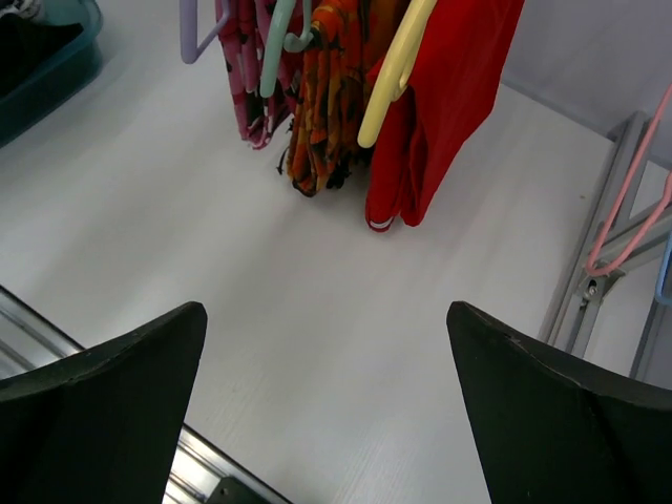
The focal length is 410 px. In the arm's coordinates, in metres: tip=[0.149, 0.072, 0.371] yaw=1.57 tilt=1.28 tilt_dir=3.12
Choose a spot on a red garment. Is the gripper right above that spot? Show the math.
Red garment: pixel (446, 102)
Spot straight below the gripper: (306, 396)
Error right in the picture ≈ 0.097 m
Error up in the picture ≈ 0.196 m
Picture right, in the arm's axes = (cos(yaw), sin(yaw)) = (cos(1.57), sin(1.57)) = (0.001, 1.000)
Picture up, in the arm's axes = (-sin(yaw), cos(yaw)) = (-1.000, 0.001)
Move = error right × picture right + error up × picture up = 0.097 × (0.001, 1.000) + 0.196 × (-1.000, 0.001) = (-0.196, 0.097) m
Target = tip + move = (0.149, 0.072) + (-0.196, 0.097) = (-0.047, 0.169) m
Length of the move = √((-0.196)² + 0.097²) = 0.219 m
Lined up (within 0.02 m)? 0.219 ≥ 0.02, so no
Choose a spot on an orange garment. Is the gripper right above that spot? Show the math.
Orange garment: pixel (353, 30)
Spot straight below the gripper: (306, 396)
Error right in the picture ≈ 0.023 m
Error up in the picture ≈ 0.248 m
Picture right, in the arm's axes = (cos(yaw), sin(yaw)) = (cos(1.57), sin(1.57)) = (0.001, 1.000)
Picture up, in the arm's axes = (-sin(yaw), cos(yaw)) = (-1.000, 0.001)
Move = error right × picture right + error up × picture up = 0.023 × (0.001, 1.000) + 0.248 × (-1.000, 0.001) = (-0.248, 0.023) m
Target = tip + move = (0.149, 0.072) + (-0.248, 0.023) = (-0.099, 0.095) m
Length of the move = √((-0.248)² + 0.023²) = 0.249 m
Lined up (within 0.02 m)? 0.249 ≥ 0.02, so no
